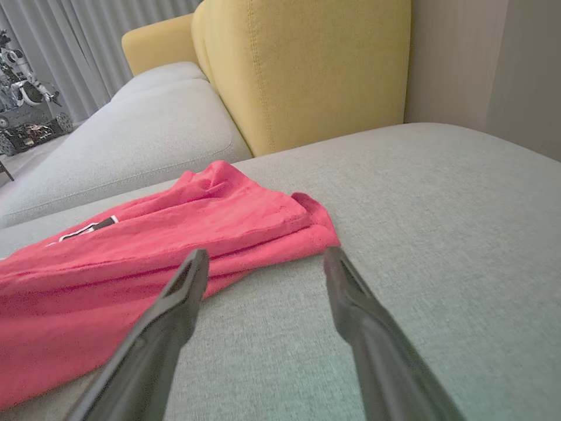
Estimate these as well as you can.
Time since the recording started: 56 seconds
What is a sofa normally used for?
It is used for sitting or lounging on.

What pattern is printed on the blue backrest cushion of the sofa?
The backrest cushion is yellow and plain, not blue.

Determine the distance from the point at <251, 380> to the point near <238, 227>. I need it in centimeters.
10.9 cm

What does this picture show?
A reddish-pink cloth lies on the grey seat of a sofa with a yellow backrest, with two dark gripper fingers in the foreground.

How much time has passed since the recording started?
56 seconds

